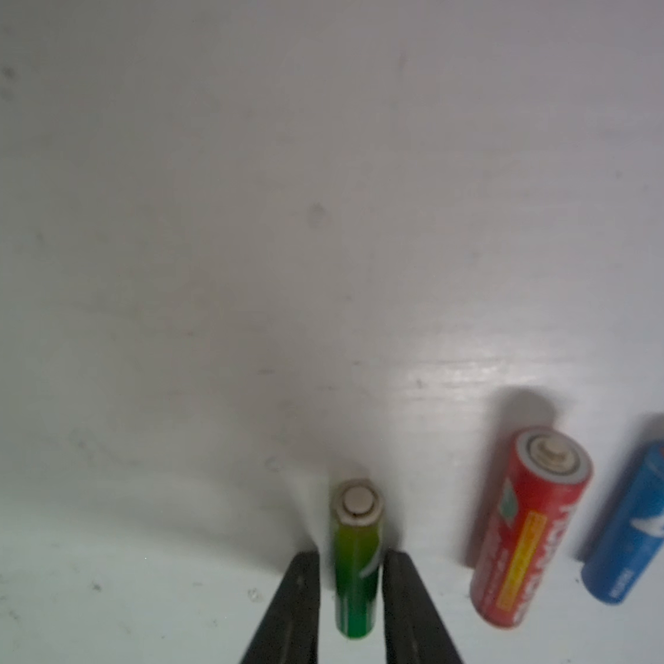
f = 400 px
Input: For alignment with the red battery at x=529, y=524, what lateral step should the arm take (mm)? No need to be exact.
Output: right: 32 mm
Input: How much higher or lower than the tool line is the red battery at x=529, y=524, as seen by the wrist camera (mm)? No need to be exact.
Output: up: 27 mm
Input: How close are the fingertips to the slim green battery at x=356, y=574, distance-wise (mm)? No need to be exact.
Output: 12 mm
